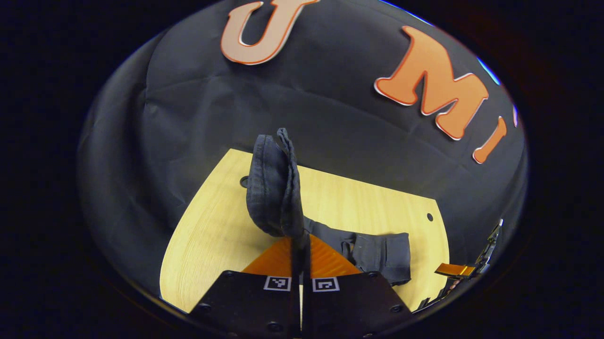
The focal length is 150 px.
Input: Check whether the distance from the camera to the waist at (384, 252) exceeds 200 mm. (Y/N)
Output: Y
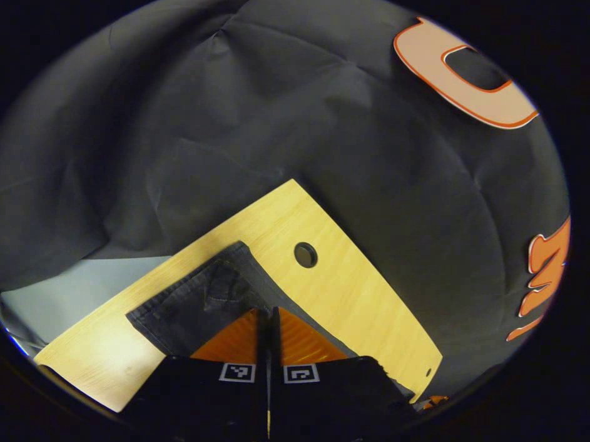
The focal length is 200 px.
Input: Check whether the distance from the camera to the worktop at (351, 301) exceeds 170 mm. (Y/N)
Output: Y
